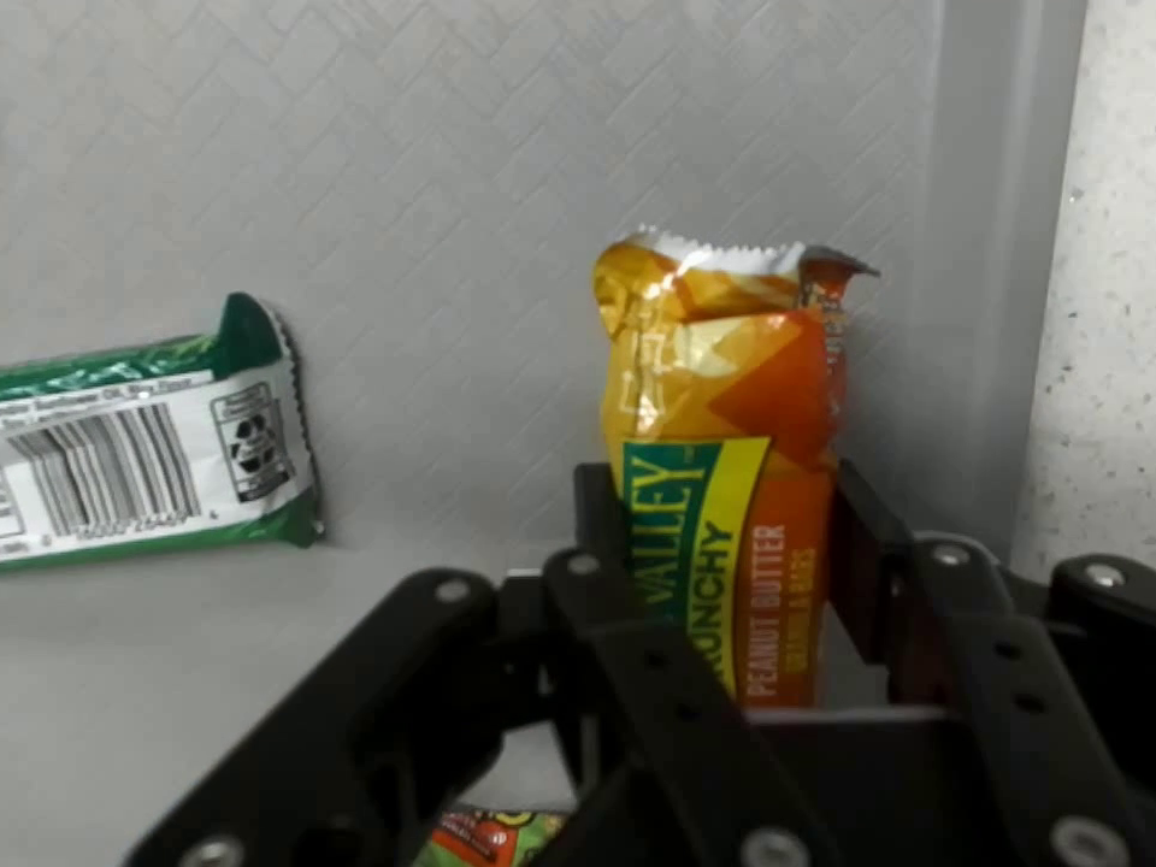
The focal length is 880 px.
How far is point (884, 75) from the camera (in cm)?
17.6
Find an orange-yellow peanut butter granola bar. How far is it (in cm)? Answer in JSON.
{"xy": [712, 375], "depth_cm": 14.1}
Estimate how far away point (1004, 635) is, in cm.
9.9
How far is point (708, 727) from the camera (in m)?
0.084
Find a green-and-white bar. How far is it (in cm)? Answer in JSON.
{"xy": [66, 464], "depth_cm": 17.7}
